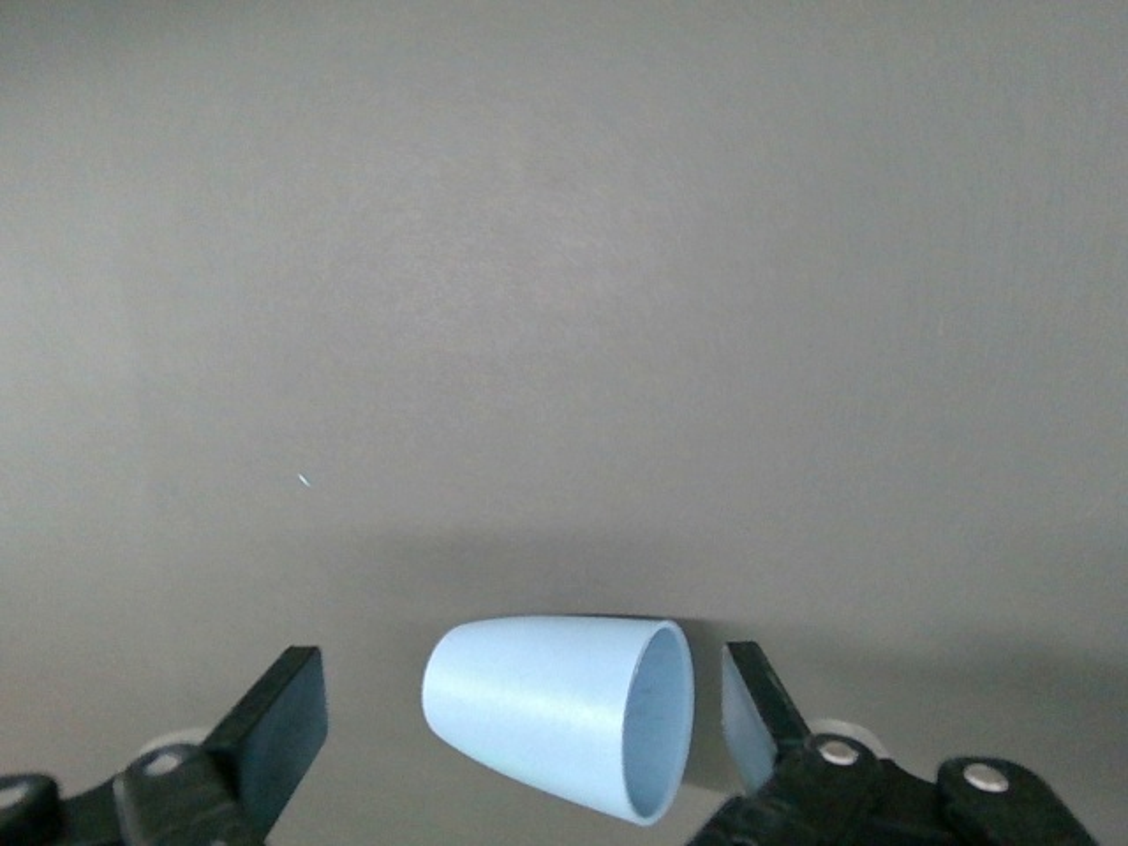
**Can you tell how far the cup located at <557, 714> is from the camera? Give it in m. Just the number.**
0.260

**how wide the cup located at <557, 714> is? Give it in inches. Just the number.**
2.8

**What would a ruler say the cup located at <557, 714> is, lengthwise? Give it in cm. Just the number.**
11.7

